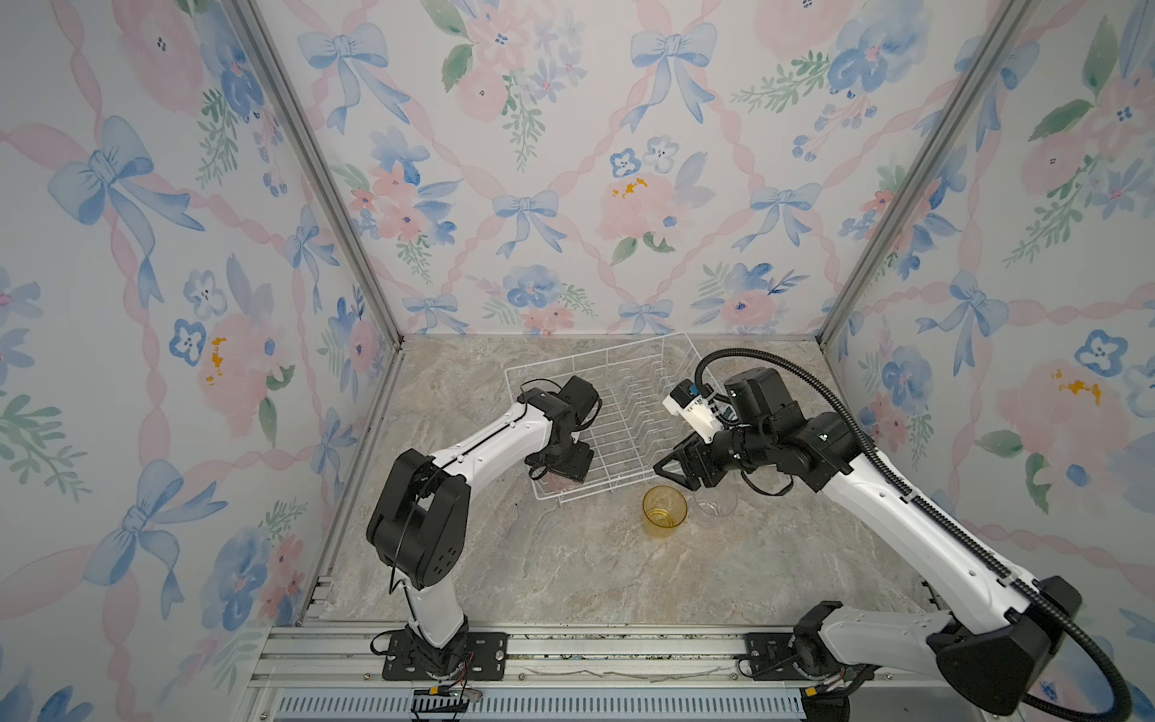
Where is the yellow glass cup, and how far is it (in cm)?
(664, 508), 91.2 cm
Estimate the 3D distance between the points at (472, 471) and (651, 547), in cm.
50.1
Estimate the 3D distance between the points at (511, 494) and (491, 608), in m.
0.219
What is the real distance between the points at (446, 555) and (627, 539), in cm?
47.2
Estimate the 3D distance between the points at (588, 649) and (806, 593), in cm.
41.3
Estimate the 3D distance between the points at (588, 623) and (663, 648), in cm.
13.5
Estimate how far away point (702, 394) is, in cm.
63.2
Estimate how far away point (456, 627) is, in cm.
64.3
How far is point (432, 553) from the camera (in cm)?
46.8
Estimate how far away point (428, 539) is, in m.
0.468
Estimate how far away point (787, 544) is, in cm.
88.2
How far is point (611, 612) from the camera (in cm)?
80.3
